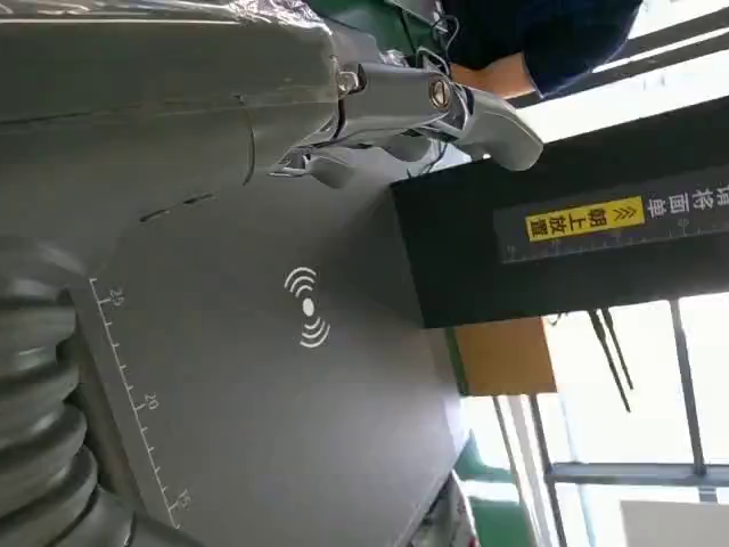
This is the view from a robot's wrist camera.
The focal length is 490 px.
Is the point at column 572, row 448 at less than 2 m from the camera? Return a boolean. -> false
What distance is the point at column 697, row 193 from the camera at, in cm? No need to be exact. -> around 35 cm
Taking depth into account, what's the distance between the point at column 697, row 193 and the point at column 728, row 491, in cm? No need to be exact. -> around 326 cm
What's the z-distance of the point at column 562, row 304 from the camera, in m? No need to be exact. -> around 0.42 m
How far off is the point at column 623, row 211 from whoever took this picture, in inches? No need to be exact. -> around 15 in
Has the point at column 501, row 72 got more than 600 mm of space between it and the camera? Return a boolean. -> true
